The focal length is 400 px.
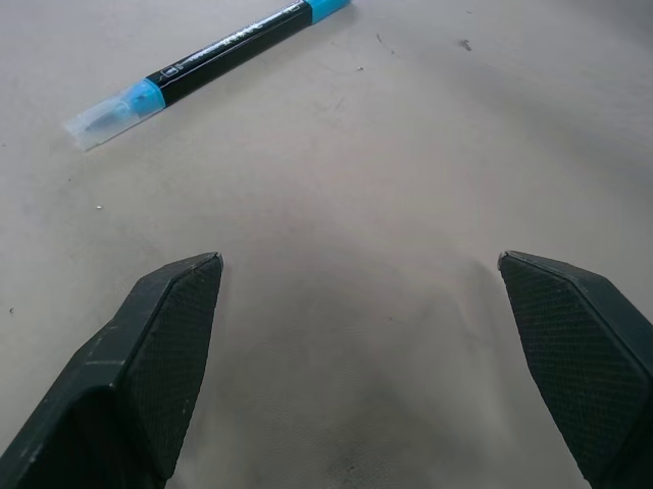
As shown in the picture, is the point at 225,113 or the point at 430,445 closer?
the point at 430,445

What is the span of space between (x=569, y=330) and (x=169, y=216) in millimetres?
104

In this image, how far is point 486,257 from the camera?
4.59 inches

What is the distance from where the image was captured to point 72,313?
0.333ft

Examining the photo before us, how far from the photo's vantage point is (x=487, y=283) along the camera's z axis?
0.368ft

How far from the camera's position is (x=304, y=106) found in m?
0.147

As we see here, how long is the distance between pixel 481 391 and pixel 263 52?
0.145 m

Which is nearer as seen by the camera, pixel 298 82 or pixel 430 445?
pixel 430 445

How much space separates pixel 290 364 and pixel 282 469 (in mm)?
23

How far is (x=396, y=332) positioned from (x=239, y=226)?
0.177 ft

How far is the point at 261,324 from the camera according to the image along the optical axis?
0.339 feet

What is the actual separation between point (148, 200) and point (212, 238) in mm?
25

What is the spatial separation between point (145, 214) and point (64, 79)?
0.072 metres

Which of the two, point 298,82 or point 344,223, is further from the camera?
point 298,82

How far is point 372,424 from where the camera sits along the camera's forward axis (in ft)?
0.305

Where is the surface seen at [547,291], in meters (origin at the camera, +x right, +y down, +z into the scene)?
(0.044, 0.009, 0.080)

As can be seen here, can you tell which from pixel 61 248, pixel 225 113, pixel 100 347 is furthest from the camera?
pixel 225 113

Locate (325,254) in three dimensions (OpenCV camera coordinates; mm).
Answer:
(0, 2, 116)

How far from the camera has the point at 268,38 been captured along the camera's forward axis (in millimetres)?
160

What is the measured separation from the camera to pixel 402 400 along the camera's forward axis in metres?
0.096

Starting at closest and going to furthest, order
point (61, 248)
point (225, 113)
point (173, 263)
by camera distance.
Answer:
1. point (173, 263)
2. point (61, 248)
3. point (225, 113)

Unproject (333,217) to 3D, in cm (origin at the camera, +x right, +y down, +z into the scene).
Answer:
(0.2, -0.9, 12.2)

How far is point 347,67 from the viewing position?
16.0 cm
